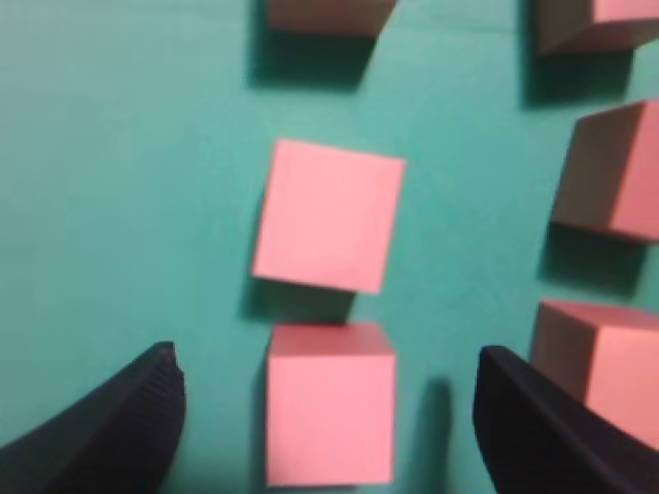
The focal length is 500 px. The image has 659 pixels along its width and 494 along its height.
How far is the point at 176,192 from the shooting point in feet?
0.462

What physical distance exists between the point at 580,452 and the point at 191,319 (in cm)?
10.2

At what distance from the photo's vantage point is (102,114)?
0.138m

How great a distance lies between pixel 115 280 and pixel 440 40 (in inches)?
4.41

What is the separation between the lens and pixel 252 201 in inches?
5.57

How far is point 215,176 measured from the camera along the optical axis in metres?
0.141

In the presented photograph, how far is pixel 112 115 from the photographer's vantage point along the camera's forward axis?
13.8 centimetres

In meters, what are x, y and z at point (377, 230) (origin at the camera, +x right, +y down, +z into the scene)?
(0.010, 0.000, 0.114)

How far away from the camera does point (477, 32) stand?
0.465 feet

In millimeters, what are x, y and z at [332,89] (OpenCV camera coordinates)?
(0, -39, 140)

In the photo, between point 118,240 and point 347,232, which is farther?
point 118,240

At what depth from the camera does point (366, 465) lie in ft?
0.389

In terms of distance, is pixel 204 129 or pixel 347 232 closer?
pixel 347 232

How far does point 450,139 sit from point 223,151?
0.064 meters

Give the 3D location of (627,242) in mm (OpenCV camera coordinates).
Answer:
(86, 4, 148)

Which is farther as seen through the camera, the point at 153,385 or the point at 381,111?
the point at 381,111

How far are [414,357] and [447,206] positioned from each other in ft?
0.148

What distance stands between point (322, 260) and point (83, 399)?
0.053 m

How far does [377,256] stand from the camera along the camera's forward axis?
11.5 centimetres

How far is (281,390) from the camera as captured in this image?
0.116m

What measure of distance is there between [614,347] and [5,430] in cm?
16.2
